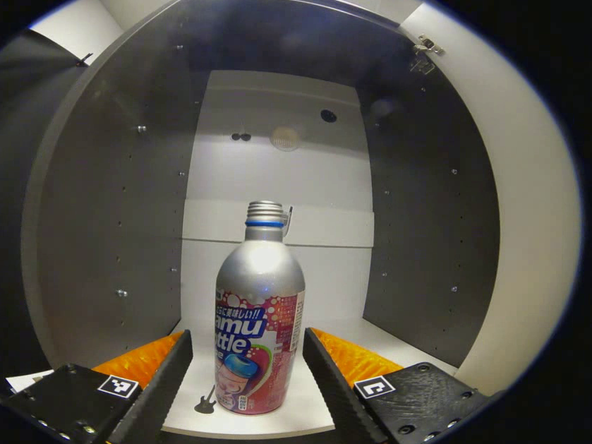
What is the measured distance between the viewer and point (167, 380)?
72 mm

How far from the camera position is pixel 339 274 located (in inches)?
15.08

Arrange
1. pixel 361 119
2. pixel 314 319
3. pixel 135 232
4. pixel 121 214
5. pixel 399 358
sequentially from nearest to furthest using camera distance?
pixel 121 214 < pixel 135 232 < pixel 399 358 < pixel 314 319 < pixel 361 119

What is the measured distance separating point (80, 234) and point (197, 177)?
0.271 m

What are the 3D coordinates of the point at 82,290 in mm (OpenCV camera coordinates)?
(-129, 48, 86)

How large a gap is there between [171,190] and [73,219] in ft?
0.625

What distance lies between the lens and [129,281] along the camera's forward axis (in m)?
0.154

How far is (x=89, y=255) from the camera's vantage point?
0.322 ft

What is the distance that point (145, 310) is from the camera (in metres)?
0.179

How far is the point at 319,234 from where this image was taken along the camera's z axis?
1.228ft

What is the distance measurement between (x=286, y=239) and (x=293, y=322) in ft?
0.791

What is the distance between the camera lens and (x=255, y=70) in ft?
1.325

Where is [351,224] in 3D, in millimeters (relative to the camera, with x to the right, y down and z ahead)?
(98, 3, 390)

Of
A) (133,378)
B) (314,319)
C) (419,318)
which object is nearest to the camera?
(133,378)

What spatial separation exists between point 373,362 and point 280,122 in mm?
422

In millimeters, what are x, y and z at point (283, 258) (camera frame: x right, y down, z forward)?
(-7, 24, 128)

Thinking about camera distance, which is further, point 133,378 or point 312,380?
point 312,380

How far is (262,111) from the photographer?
382 mm

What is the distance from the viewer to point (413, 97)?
265 mm

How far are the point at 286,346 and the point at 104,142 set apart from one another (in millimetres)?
197

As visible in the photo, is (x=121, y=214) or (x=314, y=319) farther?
(x=314, y=319)

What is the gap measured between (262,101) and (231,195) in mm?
232
